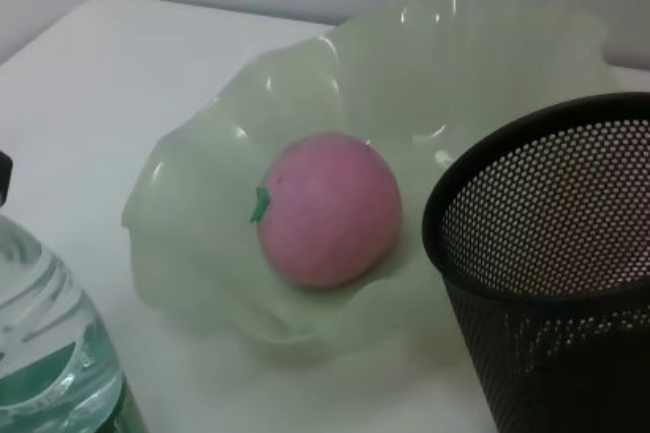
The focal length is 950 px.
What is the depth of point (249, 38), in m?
0.64
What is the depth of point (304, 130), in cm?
48.8
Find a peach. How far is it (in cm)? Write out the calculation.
Location: (329, 210)
Edge pixels: (329, 133), (329, 286)
Span in the image = 286 - 133 = 153 px
Physical span ≈ 6.4 cm
Distance = focal length * physical span / span in the image = 950 * 6.4 / 153 = 39.7 cm
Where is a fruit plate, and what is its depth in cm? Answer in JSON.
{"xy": [470, 71], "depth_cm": 44.1}
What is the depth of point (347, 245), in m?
0.39
